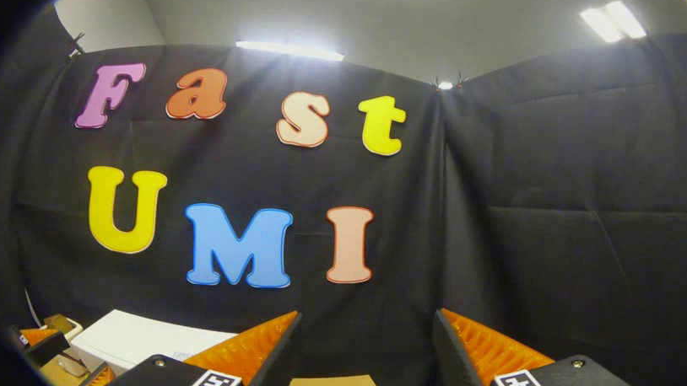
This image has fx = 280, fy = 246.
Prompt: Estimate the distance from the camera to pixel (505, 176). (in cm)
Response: ~68.4 centimetres

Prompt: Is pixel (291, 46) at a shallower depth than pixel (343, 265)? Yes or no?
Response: no

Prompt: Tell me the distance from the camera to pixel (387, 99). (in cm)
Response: ~103.3 centimetres

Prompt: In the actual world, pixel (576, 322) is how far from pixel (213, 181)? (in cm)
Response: ~106.5 centimetres

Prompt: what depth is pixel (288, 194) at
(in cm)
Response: ~82.6 centimetres

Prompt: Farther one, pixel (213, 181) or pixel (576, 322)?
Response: pixel (213, 181)

